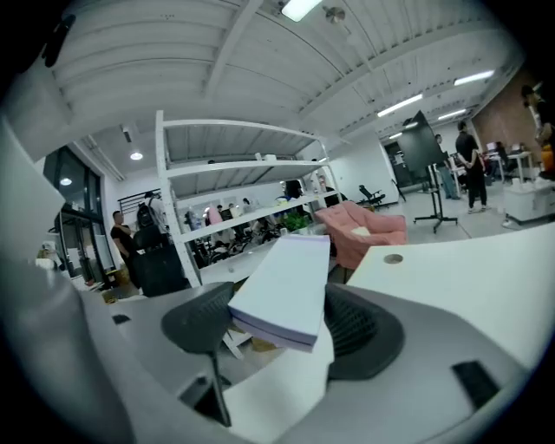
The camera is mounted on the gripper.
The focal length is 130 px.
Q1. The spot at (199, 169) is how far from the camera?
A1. around 0.78 m

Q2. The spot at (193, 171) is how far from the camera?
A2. around 0.75 m

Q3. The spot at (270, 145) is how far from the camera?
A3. around 1.60 m

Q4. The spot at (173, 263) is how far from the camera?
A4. around 0.90 m

